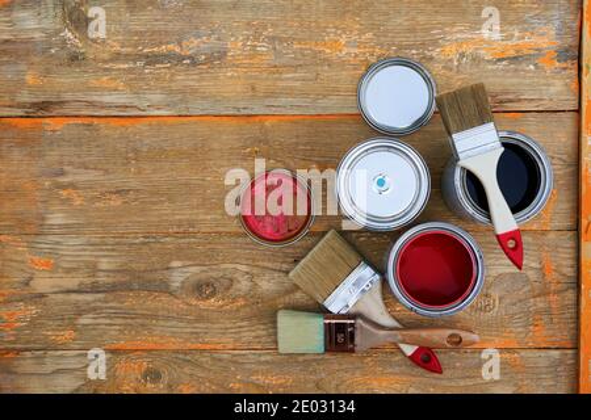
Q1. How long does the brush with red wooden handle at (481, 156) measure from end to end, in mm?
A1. about 203 mm

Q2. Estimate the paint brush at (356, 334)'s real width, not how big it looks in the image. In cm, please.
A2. about 4.4 cm

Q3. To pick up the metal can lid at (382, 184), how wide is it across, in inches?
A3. about 4.2 in

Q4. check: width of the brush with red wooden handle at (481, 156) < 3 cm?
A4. no

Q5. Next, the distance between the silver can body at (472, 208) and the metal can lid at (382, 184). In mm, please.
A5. about 105 mm

